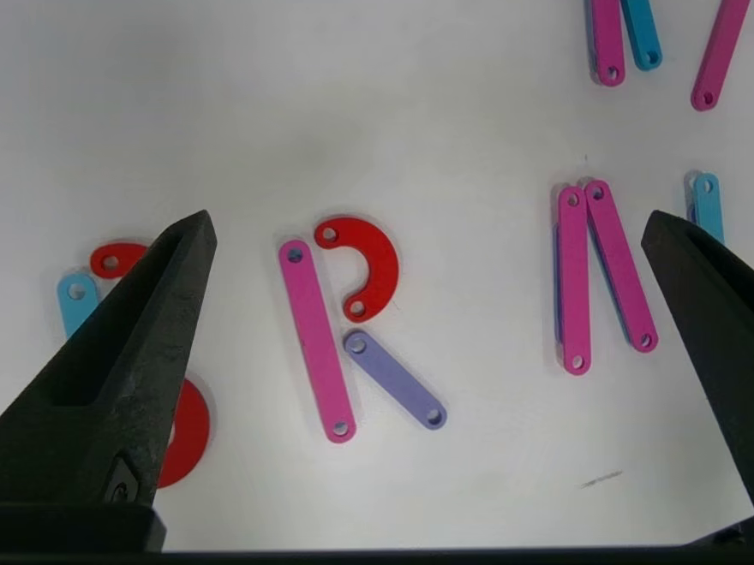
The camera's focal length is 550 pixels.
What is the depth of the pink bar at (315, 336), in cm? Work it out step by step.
True size ≈ 13.2 cm
Endpoints: (291, 240), (343, 442)
Size in pixels = sqrt((343 - 291)^2 + (442 - 240)^2) = 209 px
Depth = focal length * true size / size in pixels = 550 * 13.2 / 209 = 34.7 cm
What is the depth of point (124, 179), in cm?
32.9
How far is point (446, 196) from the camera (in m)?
0.37
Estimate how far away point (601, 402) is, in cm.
40.0
